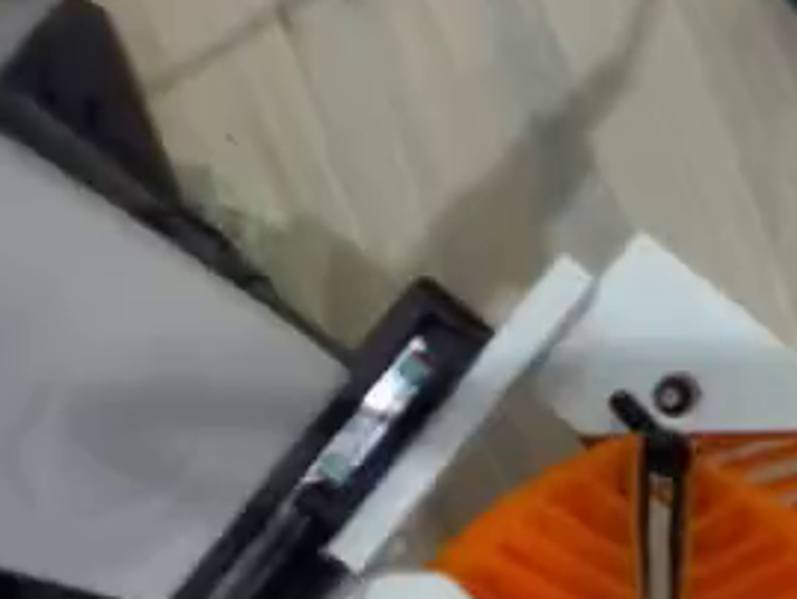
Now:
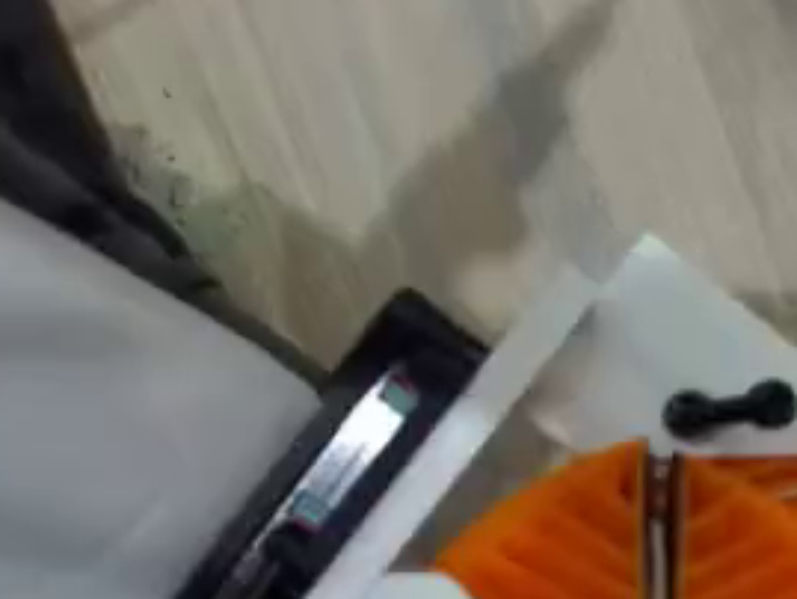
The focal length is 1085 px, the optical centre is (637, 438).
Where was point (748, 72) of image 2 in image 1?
[757, 104]
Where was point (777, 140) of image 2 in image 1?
[786, 166]
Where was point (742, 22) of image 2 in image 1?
[751, 59]
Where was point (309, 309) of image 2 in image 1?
[358, 331]
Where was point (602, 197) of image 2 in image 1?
[625, 222]
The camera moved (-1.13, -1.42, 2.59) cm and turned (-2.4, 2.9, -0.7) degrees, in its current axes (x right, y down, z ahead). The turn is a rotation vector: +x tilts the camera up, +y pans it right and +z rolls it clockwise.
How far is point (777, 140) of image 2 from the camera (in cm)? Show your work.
In image 1: (786, 166)
Lens distortion: small
Corrected for the turn = (786, 166) rotated by (2.4, -2.9, 0.7) degrees = (735, 120)
Disparity in x = 735 − 777 = -42 px
Pixels from centre = 735 − 637 = 98 px
Depth = (focal length × move right − pixels from centre × move ahead) / disparity = (1085 × (-1.13) − 98 × 2.59) / (-42) = (-1226.05 − 253.82) / (-42) = -1479.87 / (-42) = 35.2 cm
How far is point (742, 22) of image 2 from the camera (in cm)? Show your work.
In image 1: (751, 59)
Lens distortion: small
Corrected for the turn = (751, 59) rotated by (2.4, -2.9, 0.7) degrees = (702, 10)
Disparity in x = 702 − 742 = -40 px
Pixels from centre = 702 − 637 = 65 px
Depth = (focal length × move right − pixels from centre × move ahead) / disparity = (1085 × (-1.13) − 65 × 2.59) / (-40) = (-1226.05 − 168.35) / (-40) = -1394.4 / (-40) = 34.9 cm
